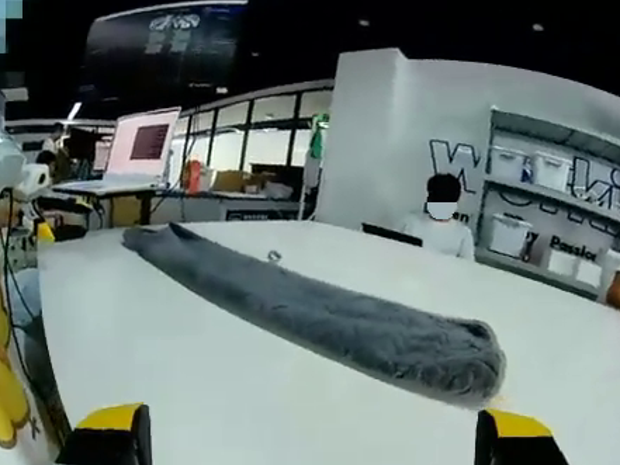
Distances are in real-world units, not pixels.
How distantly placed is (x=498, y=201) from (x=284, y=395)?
2.170 meters

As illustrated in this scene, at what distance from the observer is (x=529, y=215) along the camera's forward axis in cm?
171.0

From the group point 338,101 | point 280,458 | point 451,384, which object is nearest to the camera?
point 280,458

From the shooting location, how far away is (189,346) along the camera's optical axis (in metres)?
0.220

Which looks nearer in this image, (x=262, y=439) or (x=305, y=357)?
(x=262, y=439)

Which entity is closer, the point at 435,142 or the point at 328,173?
the point at 435,142

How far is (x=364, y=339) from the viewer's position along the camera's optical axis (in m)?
0.292

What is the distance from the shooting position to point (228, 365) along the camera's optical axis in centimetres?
21.5

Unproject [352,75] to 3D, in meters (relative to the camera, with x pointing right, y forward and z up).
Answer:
(0.428, 2.794, 1.674)

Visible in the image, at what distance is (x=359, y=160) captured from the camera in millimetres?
2801

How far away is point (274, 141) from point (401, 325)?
297.6cm

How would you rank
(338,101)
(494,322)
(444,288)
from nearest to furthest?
1. (494,322)
2. (444,288)
3. (338,101)

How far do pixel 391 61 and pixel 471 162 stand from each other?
51.05 inches

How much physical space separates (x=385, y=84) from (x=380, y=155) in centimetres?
74.7

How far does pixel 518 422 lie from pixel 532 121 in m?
2.455

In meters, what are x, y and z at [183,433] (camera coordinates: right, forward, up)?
(-0.081, 0.142, -0.123)

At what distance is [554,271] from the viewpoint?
149.6cm

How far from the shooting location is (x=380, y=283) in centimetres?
49.2

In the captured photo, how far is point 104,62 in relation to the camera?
2442 mm

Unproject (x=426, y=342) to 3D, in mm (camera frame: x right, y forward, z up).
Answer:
(137, 311, -126)

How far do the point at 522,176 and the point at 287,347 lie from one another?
2193 mm

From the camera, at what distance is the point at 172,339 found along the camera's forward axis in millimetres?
221

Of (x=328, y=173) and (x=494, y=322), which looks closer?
(x=494, y=322)
